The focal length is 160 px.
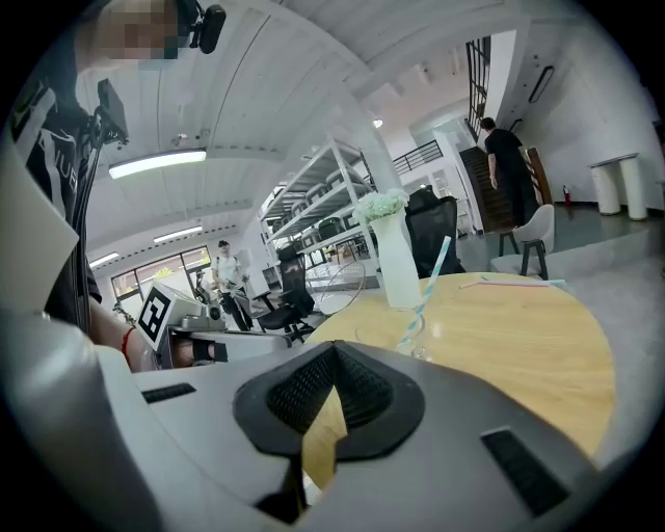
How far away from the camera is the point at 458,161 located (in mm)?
2095

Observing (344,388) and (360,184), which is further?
(360,184)

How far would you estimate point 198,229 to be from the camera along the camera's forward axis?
315.6cm

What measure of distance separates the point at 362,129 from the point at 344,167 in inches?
28.20

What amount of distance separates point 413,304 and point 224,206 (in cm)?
435.1

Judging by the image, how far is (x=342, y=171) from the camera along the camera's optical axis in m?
1.26

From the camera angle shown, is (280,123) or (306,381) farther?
(280,123)

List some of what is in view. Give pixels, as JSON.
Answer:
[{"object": "cup", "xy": [416, 339]}]

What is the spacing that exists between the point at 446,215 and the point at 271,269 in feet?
17.41

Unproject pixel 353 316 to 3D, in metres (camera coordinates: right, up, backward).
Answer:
(0.057, -0.146, -0.436)

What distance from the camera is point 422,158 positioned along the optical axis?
5.02 m

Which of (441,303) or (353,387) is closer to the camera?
(353,387)

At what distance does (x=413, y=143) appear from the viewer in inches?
197.68

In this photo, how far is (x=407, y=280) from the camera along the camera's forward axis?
35.5cm

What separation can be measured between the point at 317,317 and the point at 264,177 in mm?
2989

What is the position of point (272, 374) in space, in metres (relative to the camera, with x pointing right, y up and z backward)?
(-0.031, -0.056, -0.068)

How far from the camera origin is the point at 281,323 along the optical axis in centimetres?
139.6

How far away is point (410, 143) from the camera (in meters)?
5.07
